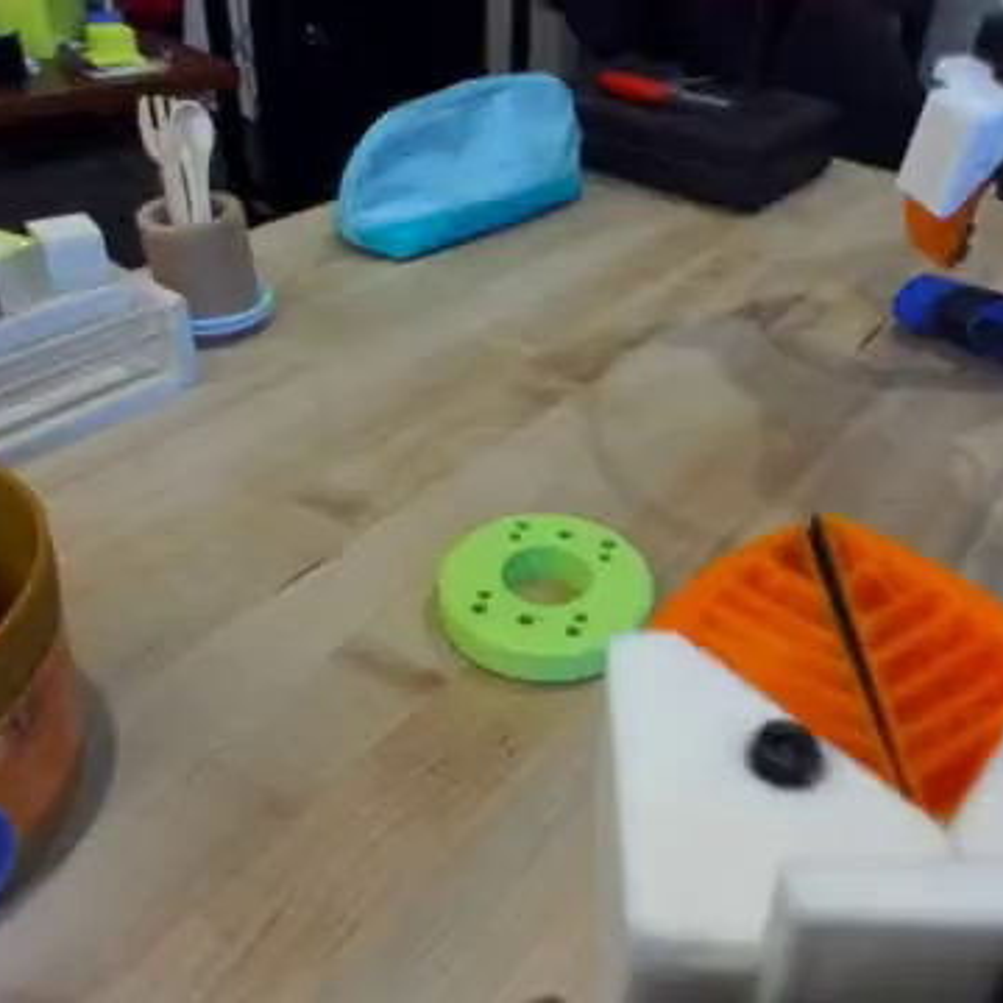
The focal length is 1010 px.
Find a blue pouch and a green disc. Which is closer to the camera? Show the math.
Blue pouch: at (463, 162), depth ~ 72.5 cm
Green disc: at (544, 583), depth ~ 43.2 cm
Comparison: 43.2 < 72.5
Closer to the camera: green disc
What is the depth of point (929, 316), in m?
0.64
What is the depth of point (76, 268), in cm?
52.1
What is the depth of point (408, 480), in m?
0.50
